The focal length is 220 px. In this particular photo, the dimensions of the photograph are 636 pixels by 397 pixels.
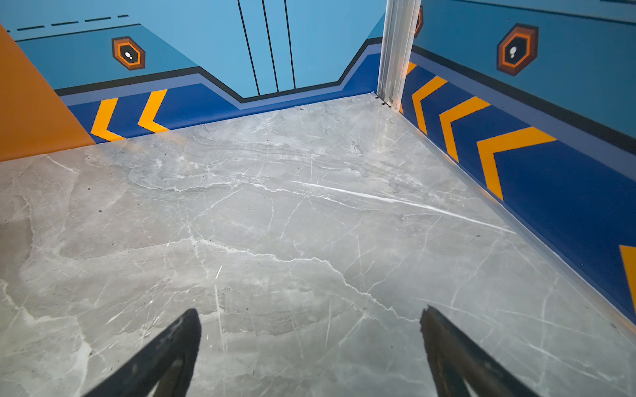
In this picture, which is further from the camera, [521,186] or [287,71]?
[287,71]

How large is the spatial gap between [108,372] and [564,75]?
44.1 cm

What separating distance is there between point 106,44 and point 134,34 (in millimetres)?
45

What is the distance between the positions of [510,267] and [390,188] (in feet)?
0.397

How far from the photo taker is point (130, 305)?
0.189 meters

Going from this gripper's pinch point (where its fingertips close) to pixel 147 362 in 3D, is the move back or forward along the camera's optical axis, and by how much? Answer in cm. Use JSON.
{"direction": "back", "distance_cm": 2.8}

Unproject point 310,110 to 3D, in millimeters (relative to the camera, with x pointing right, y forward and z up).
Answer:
(-1, 409, 138)

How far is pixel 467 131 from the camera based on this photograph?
0.321 meters

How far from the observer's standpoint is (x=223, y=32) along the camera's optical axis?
0.366m

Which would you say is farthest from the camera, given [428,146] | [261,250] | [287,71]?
[287,71]

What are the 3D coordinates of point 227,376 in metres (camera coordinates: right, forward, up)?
(-0.056, 0.151, -0.118)

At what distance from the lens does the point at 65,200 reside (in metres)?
0.292

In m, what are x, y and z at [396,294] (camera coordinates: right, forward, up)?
(0.068, 0.177, -0.077)

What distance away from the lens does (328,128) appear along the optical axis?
0.362 metres

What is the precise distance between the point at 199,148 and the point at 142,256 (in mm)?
180

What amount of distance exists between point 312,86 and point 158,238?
1.197 feet

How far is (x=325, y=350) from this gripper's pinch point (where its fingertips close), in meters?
0.083

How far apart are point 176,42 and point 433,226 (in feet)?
1.470

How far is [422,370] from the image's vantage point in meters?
0.145

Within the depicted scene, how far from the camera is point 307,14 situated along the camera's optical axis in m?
0.376

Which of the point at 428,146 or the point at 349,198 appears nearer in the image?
the point at 349,198

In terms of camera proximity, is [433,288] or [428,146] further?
[428,146]

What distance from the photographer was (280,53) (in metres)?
0.402

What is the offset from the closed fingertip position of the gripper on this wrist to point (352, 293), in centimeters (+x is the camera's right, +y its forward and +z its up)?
(3.5, 8.7, -2.7)

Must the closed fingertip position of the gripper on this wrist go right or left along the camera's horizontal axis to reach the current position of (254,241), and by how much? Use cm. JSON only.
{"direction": "left", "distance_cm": 5.5}

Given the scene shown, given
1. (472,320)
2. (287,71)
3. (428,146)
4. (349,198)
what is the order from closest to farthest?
(472,320) < (349,198) < (428,146) < (287,71)

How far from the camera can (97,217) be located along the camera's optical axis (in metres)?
0.265
